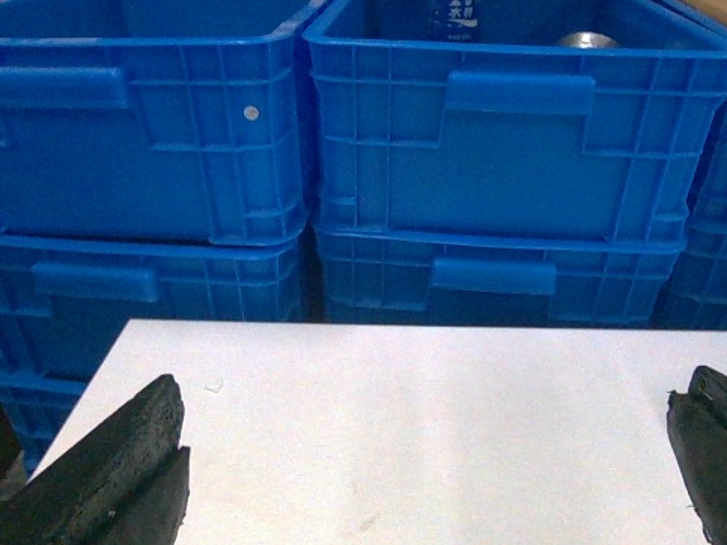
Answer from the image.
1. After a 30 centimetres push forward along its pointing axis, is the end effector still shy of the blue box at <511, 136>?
yep
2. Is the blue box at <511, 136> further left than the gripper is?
nope
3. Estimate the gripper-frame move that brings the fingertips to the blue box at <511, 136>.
right 9.1 centimetres; down 9.1 centimetres; forward 35.9 centimetres
